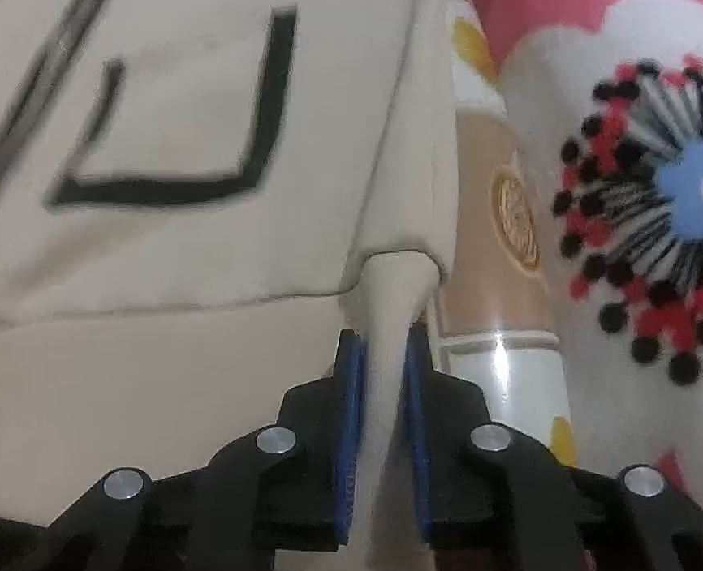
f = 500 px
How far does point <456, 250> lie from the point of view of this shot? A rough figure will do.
Roughly 162 millimetres.
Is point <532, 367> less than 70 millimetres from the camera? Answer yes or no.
No.
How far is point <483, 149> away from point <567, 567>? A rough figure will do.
Roughly 163 millimetres.
